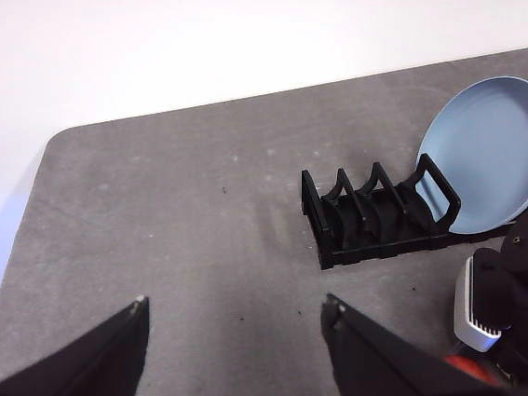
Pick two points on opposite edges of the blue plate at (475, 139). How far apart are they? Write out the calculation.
Real span: about 19.6 cm
Opposite edges: (473, 85), (473, 233)
Apparent span = 233 - 85 = 148 px
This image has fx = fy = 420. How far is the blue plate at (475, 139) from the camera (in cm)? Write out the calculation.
Depth = focal length * real span / apparent span = 420 * 19.6 / 148 = 55.6 cm
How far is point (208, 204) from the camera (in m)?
0.687
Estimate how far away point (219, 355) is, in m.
0.502
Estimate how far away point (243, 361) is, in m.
0.493
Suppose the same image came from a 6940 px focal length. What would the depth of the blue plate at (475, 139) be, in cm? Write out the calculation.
Depth = focal length * real span / apparent span = 6940 * 19.6 / 148 = 919.1 cm
